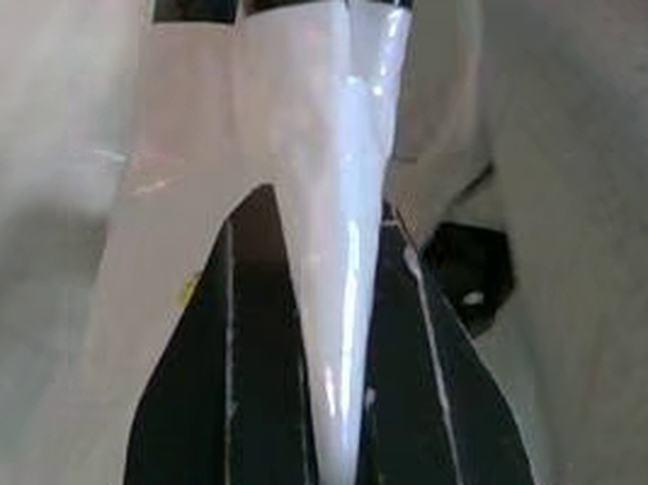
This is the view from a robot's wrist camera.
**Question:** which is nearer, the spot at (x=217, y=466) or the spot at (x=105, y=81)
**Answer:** The spot at (x=217, y=466)

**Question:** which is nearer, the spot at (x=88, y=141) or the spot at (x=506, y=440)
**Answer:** The spot at (x=506, y=440)

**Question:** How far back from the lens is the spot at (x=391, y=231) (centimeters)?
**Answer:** About 8.5cm

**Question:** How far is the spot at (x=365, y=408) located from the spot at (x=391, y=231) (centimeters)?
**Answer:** About 1.6cm

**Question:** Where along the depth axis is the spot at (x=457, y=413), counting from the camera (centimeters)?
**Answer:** About 7.7cm

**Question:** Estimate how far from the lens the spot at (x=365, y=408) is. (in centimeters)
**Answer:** About 7.7cm

